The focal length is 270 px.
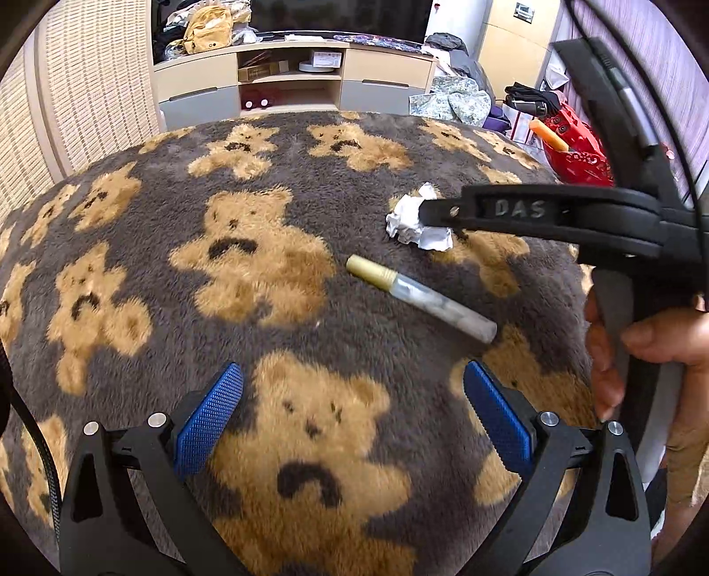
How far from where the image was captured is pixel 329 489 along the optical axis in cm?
9.8

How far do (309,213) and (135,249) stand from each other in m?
0.144

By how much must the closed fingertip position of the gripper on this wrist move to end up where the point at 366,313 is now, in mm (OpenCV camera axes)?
(7, -19, 25)

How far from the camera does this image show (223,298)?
0.489 ft

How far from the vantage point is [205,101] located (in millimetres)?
937

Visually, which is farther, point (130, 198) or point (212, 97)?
point (212, 97)

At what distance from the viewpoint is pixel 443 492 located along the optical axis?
0.100 metres

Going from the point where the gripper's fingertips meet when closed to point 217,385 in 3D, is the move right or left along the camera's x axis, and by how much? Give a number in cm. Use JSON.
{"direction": "left", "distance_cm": 5.3}

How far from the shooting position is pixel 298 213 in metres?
0.199

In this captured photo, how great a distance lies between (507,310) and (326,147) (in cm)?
23.9

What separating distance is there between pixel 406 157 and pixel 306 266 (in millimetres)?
191

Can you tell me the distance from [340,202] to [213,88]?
128.7cm

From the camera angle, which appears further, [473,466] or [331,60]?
[331,60]

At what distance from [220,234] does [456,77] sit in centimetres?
169.5

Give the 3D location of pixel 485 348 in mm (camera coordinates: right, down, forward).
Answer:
(80, 39, 150)

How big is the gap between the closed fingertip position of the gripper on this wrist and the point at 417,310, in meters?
0.052

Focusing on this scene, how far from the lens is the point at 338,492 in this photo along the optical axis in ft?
0.321

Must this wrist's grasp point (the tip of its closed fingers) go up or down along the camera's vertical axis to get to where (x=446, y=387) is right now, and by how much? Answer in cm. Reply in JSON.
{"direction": "down", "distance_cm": 2.0}

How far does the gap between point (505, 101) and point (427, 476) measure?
187.5cm

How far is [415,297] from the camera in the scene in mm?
159

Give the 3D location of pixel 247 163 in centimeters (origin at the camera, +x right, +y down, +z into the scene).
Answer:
(-10.7, -12.1, 23.7)

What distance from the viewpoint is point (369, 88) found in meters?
1.121

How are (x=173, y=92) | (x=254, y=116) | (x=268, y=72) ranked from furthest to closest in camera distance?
(x=268, y=72), (x=173, y=92), (x=254, y=116)

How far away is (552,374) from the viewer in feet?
0.465

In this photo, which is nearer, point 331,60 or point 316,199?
point 316,199

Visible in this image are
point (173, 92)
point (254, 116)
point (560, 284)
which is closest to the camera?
point (560, 284)

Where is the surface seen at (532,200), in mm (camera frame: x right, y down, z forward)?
(65, -31, 81)
